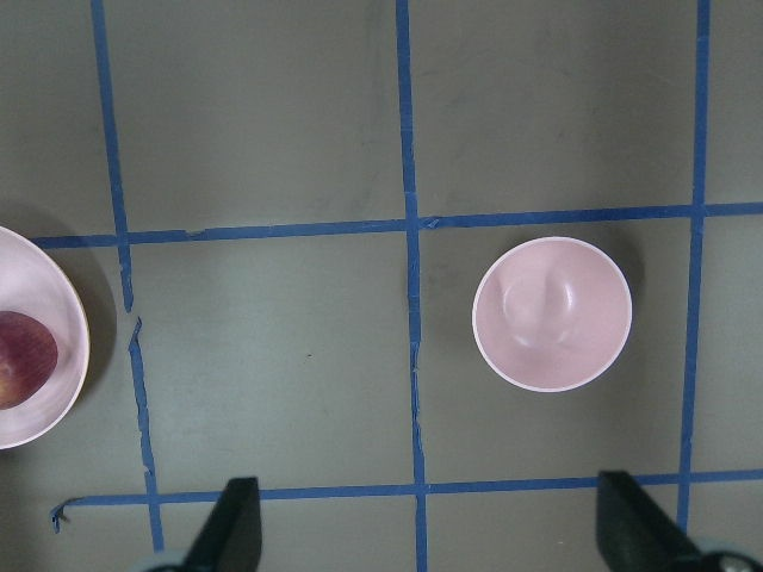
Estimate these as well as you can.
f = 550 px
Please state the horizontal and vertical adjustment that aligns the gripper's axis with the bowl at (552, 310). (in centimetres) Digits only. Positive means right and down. [12.6, -0.7]
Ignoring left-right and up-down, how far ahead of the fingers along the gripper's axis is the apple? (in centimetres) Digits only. 26.7
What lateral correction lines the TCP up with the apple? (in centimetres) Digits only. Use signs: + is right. -29.2
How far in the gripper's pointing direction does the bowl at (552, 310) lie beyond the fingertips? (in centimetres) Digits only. 30.6
